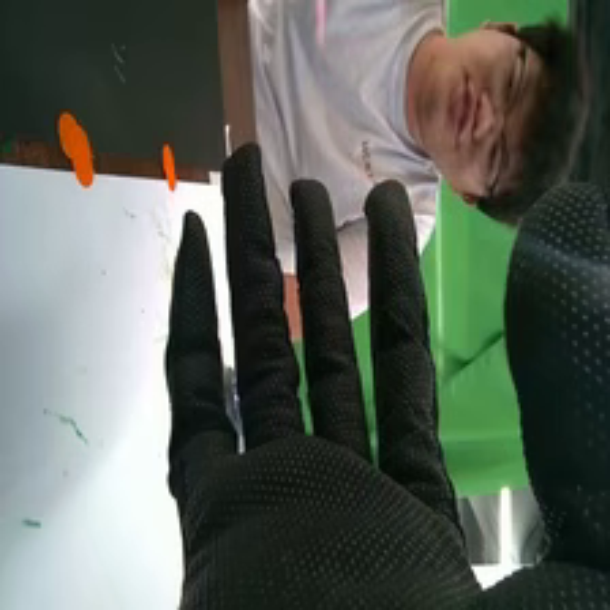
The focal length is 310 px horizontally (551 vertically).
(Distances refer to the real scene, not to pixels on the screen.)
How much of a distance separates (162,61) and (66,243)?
12.4 cm

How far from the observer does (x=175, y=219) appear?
0.252 meters

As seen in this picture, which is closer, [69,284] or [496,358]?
[69,284]

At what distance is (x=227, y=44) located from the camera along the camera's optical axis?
1.230 feet

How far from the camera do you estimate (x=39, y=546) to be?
0.447 feet

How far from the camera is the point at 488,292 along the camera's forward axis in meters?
1.289

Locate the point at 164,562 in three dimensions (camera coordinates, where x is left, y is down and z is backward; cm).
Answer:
(10.5, 10.7, -22.4)

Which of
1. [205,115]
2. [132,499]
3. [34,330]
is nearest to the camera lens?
[34,330]

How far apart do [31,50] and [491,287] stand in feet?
4.775

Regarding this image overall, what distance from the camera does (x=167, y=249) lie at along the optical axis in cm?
24.0

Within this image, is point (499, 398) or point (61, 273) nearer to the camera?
point (61, 273)

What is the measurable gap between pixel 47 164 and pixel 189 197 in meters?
0.128

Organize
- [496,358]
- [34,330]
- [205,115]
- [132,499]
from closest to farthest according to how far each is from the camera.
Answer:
[34,330]
[132,499]
[205,115]
[496,358]

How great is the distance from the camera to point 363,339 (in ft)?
4.365

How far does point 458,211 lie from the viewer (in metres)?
1.303

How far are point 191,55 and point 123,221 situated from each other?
0.138 meters

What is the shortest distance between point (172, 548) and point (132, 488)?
58mm

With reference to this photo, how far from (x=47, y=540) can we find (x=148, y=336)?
8.9 centimetres

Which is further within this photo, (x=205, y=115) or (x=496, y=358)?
(x=496, y=358)

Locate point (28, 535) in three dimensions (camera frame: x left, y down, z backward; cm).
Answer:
(12.1, 5.6, -13.2)

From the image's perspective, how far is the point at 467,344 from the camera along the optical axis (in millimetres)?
1313

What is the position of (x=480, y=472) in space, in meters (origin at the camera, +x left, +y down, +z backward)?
(-0.752, 0.416, -1.332)

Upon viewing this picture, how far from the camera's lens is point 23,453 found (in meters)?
0.131
